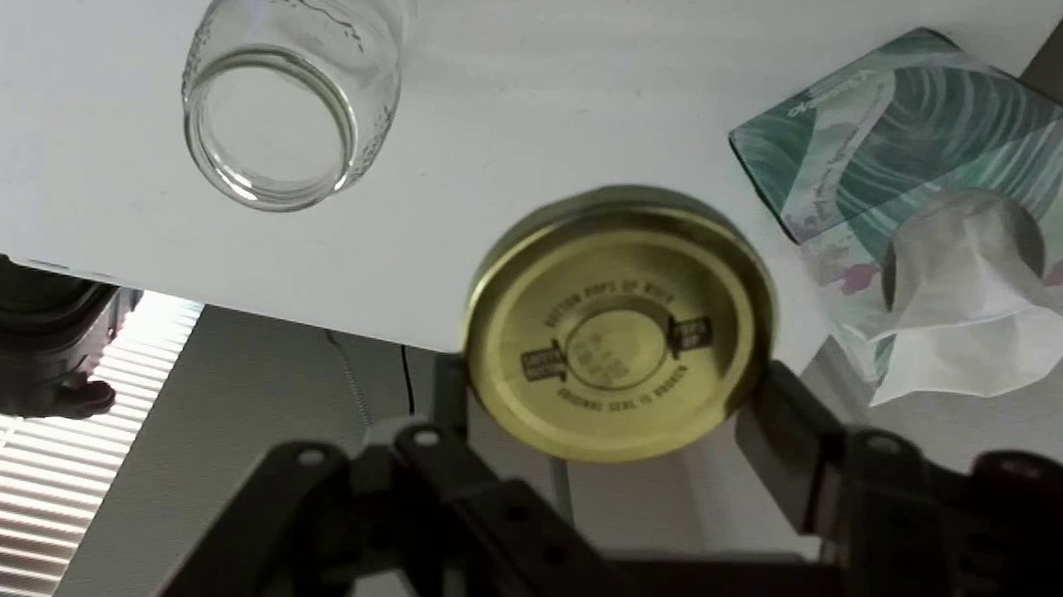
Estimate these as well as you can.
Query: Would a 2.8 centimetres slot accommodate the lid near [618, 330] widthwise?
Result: no
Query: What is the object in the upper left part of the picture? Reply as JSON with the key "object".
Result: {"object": "clear glass jar"}
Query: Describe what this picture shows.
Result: A gripper holds up a round gold-coloured item near a white surface, with other household items and window blinds also in view.
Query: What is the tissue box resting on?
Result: A white table
